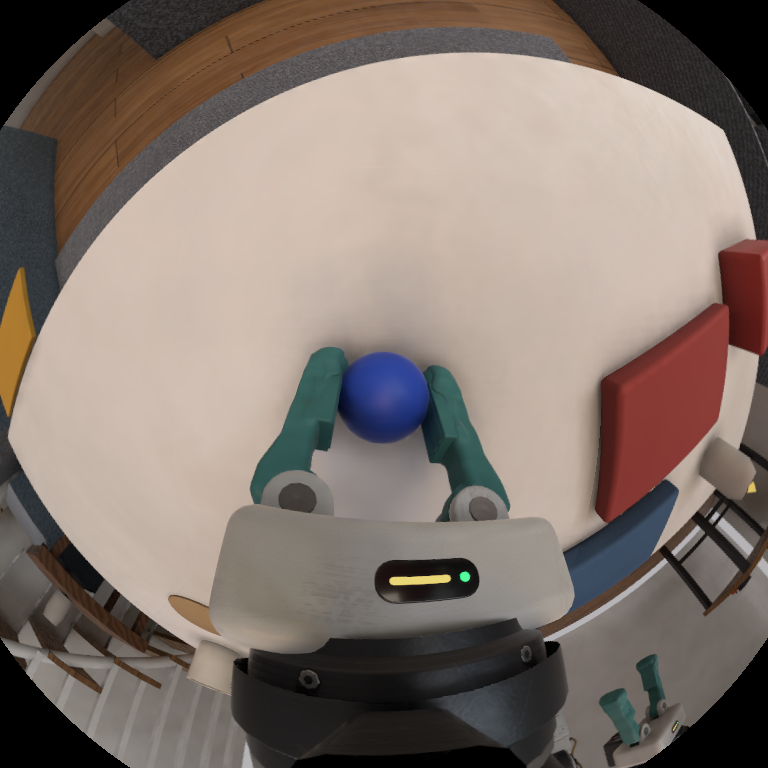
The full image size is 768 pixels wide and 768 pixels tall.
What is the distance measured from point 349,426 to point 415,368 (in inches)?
1.31

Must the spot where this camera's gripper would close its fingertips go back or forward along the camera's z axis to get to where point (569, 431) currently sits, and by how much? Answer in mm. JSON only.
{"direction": "forward", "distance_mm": 22}

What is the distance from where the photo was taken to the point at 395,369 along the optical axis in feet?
0.323

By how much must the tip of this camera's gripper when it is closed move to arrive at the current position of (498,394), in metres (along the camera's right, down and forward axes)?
(0.060, 0.008, 0.011)

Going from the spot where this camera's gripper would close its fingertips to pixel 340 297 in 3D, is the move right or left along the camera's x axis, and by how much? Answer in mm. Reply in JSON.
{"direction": "left", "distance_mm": 18}

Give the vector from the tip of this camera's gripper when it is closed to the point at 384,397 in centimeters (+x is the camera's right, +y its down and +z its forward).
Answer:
(0.1, 0.7, -2.9)

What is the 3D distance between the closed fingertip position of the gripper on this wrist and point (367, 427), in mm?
31

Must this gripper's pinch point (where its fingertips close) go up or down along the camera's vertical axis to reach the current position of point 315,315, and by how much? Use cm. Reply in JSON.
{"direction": "up", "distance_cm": 2.8}

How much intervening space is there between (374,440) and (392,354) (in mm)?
33

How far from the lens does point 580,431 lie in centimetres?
14.6

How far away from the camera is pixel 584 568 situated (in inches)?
6.44

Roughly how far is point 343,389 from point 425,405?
3.1 centimetres

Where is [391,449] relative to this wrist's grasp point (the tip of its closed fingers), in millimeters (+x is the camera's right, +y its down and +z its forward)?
(5, 36, 18)

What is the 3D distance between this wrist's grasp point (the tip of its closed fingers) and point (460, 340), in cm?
4.1

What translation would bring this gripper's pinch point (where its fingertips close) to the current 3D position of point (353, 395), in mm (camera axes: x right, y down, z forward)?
(-10, 6, -25)

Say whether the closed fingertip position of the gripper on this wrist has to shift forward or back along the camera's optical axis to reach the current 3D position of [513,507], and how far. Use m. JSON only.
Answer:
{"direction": "forward", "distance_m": 0.039}

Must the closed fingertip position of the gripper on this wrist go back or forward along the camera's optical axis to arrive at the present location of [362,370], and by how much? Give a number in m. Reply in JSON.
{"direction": "back", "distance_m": 0.024}

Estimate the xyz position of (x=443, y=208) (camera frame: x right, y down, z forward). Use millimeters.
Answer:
(27, -78, 105)

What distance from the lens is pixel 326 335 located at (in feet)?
0.398

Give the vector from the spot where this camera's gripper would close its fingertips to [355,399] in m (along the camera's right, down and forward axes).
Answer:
(-0.009, 0.008, -0.026)
